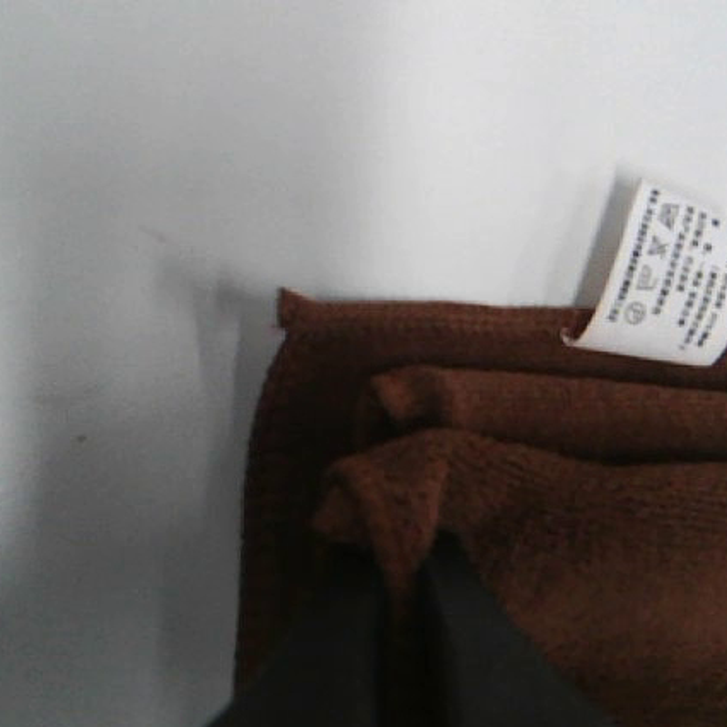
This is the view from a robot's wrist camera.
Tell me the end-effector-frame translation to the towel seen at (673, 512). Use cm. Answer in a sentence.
Go 4 centimeters right, 1 centimeter up and 1 centimeter forward.
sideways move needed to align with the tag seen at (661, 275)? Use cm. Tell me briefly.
Probably 4 centimeters right.
